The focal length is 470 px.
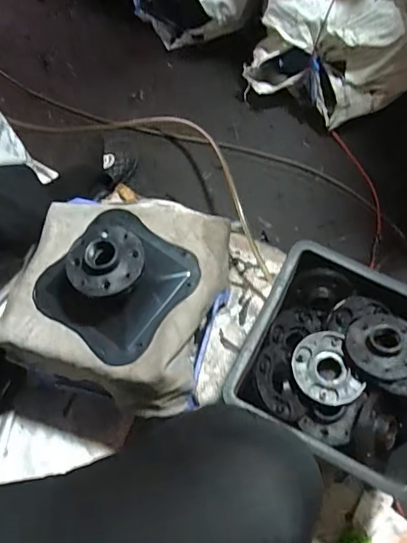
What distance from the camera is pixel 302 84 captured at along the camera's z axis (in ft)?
3.287

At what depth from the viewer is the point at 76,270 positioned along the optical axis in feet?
1.887

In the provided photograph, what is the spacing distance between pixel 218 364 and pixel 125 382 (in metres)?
0.268

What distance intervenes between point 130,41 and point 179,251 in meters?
0.785

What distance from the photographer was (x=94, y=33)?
1.255m

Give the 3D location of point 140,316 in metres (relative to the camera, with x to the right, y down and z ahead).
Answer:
(-0.082, 0.059, 0.608)

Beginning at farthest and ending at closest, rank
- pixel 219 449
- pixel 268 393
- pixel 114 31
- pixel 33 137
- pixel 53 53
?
pixel 53 53, pixel 114 31, pixel 33 137, pixel 268 393, pixel 219 449

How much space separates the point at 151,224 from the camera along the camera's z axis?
0.678 m

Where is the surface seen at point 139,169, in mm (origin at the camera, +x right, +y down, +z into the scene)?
(-143, -227, 1035)

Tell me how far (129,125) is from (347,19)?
50.4cm

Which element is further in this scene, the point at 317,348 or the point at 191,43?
the point at 191,43

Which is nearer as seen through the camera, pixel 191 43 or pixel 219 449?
pixel 219 449

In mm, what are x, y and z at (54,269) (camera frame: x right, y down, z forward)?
(-207, -3, 652)

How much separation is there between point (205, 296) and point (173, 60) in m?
0.721

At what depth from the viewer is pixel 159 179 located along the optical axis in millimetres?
1028

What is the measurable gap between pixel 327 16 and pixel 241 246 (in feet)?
1.476

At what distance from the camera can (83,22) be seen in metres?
1.291

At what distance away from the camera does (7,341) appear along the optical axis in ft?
2.058

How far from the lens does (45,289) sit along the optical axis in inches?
25.68

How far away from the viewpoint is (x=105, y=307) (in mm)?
625

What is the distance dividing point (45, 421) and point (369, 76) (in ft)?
2.988

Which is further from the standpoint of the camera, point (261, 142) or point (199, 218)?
point (261, 142)

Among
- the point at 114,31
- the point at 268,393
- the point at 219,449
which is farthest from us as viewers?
the point at 114,31
